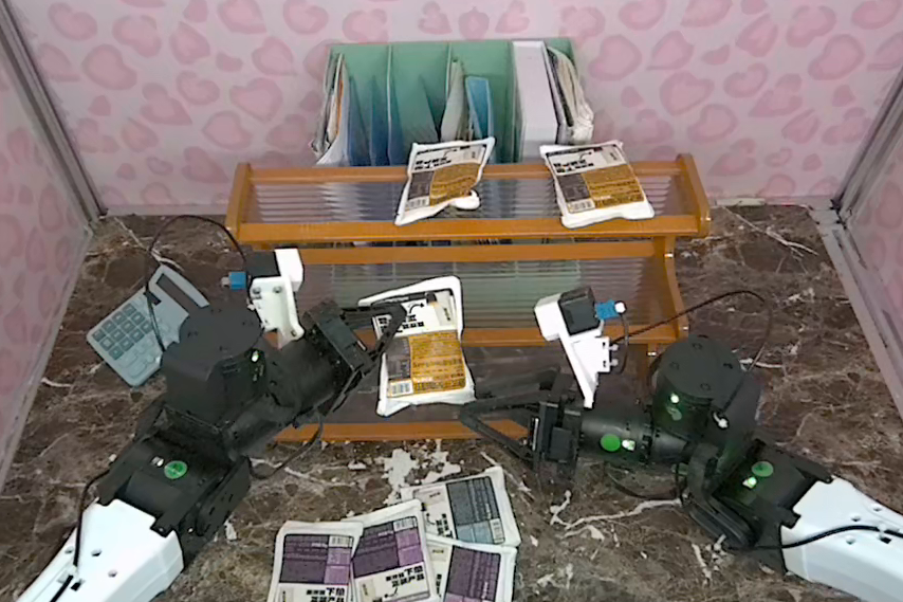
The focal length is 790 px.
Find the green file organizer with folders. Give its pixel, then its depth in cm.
(389, 97), 108.6 cm
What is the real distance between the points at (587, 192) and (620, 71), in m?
0.359
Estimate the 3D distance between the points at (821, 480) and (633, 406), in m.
0.145
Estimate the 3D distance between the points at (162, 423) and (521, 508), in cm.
48.3
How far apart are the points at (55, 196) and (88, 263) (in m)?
0.117
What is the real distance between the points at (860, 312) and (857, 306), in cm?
1.4
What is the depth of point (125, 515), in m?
0.522
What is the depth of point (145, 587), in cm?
50.9
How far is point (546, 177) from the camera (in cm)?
85.1
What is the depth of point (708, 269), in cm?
116.0
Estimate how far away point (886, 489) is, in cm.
93.9
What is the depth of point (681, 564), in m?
0.882
